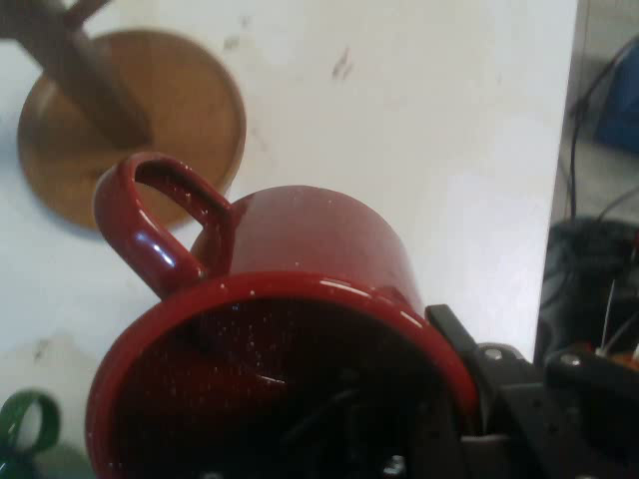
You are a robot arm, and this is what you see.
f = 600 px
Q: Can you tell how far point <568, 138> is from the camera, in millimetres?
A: 1066 millimetres
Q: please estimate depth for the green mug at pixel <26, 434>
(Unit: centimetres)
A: 37.1 centimetres
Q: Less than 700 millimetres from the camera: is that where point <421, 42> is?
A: Yes
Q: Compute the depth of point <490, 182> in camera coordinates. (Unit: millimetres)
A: 405 millimetres
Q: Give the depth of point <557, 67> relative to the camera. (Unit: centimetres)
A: 42.3 centimetres
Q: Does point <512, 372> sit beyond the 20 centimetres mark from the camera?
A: No
